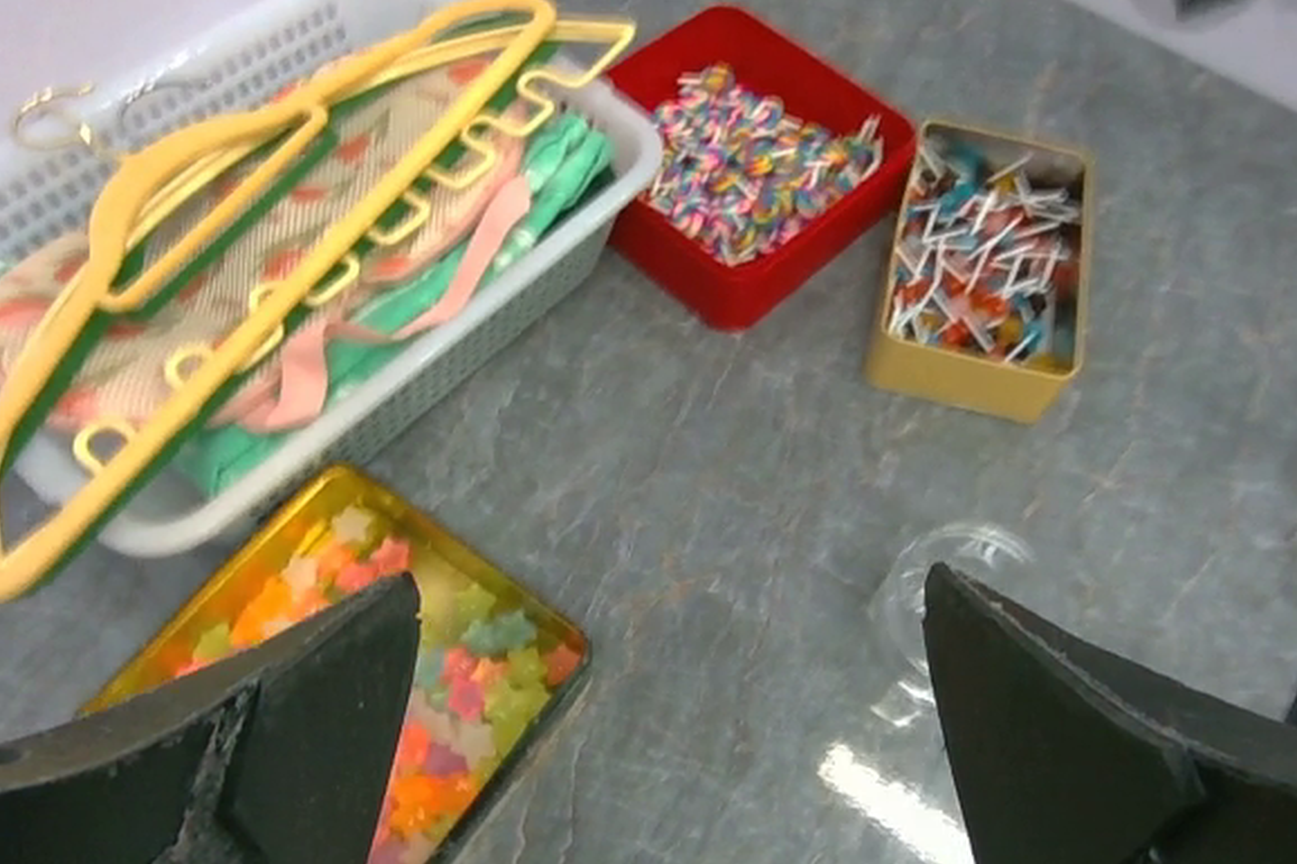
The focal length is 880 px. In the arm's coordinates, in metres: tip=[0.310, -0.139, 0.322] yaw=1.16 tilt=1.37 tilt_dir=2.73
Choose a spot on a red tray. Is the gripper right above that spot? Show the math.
Red tray: pixel (732, 297)
Where the gripper would land: (667, 826)
Gap right in the picture ≈ 0.038 m
Gap up in the picture ≈ 0.293 m
Picture right, in the arm's axes = (cos(yaw), sin(yaw)) = (cos(1.16), sin(1.16)) = (0.399, 0.917)
Picture up, in the arm's axes = (-sin(yaw), cos(yaw)) = (-0.917, 0.399)
Move = gap right · picture right + gap up · picture up = 0.038 · (0.399, 0.917) + 0.293 · (-0.917, 0.399) = (-0.254, 0.152) m
Target = tip + move = (0.310, -0.139) + (-0.254, 0.152) = (0.056, 0.013) m
Distance to move = √((-0.254)² + 0.152²) = 0.296 m
Lined up (within 0.02 m)? 0.296 ≥ 0.02, so no
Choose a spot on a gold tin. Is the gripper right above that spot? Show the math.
Gold tin: pixel (941, 375)
Where the gripper would land: (667, 826)
Gap right in the picture ≈ 0.161 m
Gap up in the picture ≈ 0.246 m
Picture right, in the arm's axes = (cos(yaw), sin(yaw)) = (cos(1.16), sin(1.16)) = (0.399, 0.917)
Picture up, in the arm's axes = (-sin(yaw), cos(yaw)) = (-0.917, 0.399)
Move = gap right · picture right + gap up · picture up = 0.161 · (0.399, 0.917) + 0.246 · (-0.917, 0.399) = (-0.161, 0.246) m
Target = tip + move = (0.310, -0.139) + (-0.161, 0.246) = (0.149, 0.107) m
Distance to move = √((-0.161)² + 0.246²) = 0.294 m
Lined up (within 0.02 m)? 0.294 ≥ 0.02, so no
